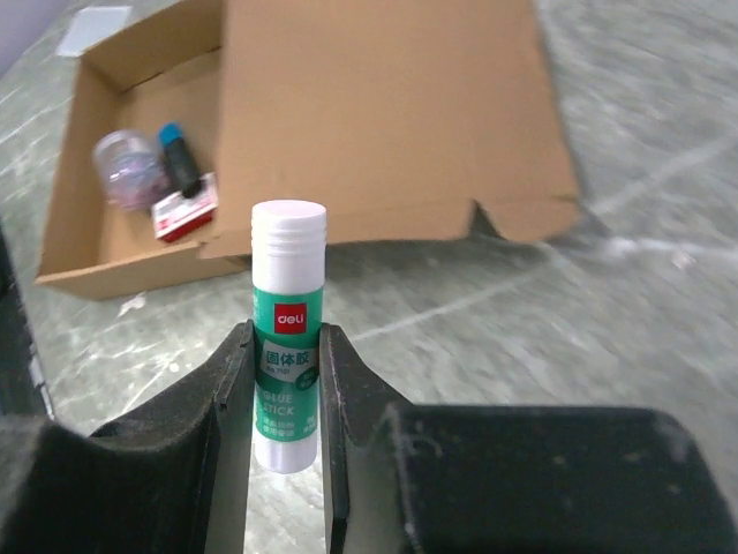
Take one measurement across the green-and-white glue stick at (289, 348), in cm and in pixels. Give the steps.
True span ≈ 8.2 cm
Opposite edges: (289, 200), (289, 473)
Span in the image = 473 - 200 = 273 px
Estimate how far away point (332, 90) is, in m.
0.372
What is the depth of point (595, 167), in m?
0.314
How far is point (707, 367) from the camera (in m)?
0.258
